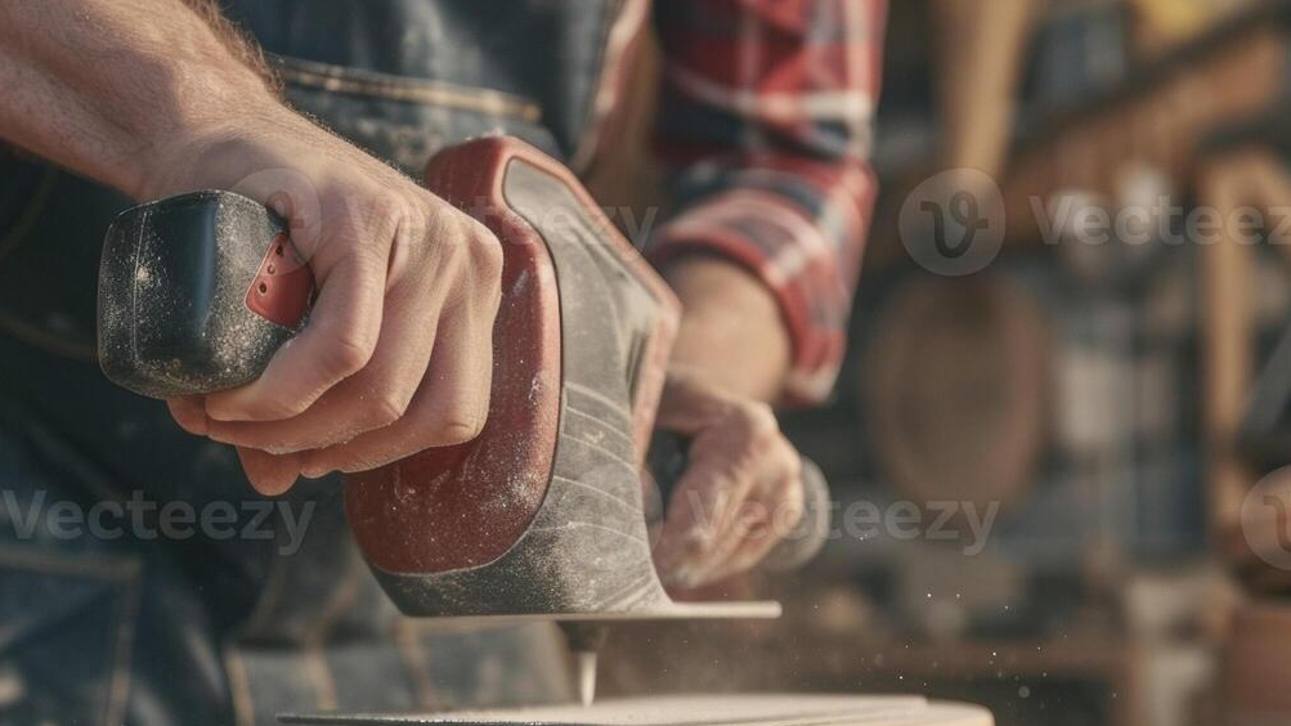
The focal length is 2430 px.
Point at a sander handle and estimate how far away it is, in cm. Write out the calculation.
Pixel: (197, 295)
Edges: (101, 359), (287, 236)
Size in pixels = √((287 − 101)² + (359 − 236)²) = 223 px
Real size ≈ 6.4 cm
Distance = focal length × real size ÷ size in pixels = 2430 × 6.4 ÷ 223 = 69.7 cm
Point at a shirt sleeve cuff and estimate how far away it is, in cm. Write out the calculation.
Pixel: (778, 272)
Edges: (711, 200), (838, 376)
Size in pixels = √((838 − 711)² + (376 − 200)²) = 217 px
Real size ≈ 10.1 cm
Distance = focal length × real size ÷ size in pixels = 2430 × 10.1 ÷ 217 = 113.1 cm
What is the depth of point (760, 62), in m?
1.175
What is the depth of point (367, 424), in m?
0.741
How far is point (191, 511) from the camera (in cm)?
98.8
